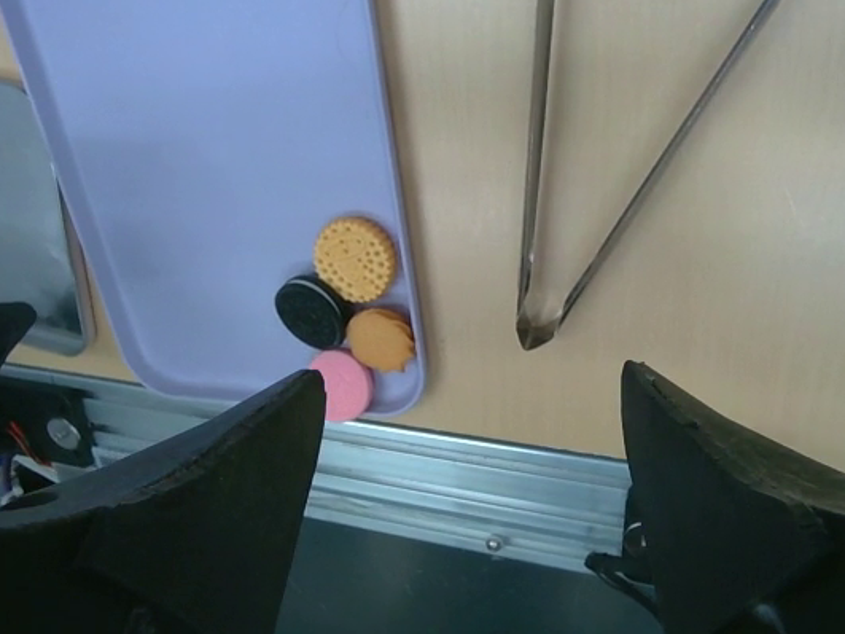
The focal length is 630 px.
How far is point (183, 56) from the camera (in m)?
0.330
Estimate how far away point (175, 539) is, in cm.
8.0
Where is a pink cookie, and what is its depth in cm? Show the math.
Pixel: (347, 379)
Edge pixels: (335, 351), (355, 418)
Apparent size = sqrt((355 - 335)^2 + (418 - 351)^2) = 70 px
True size ≈ 4.2 cm
Depth = focal length * true size / apparent size = 630 * 4.2 / 70 = 37.8 cm
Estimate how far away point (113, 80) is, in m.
0.348
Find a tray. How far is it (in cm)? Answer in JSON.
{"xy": [198, 53], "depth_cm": 32.8}
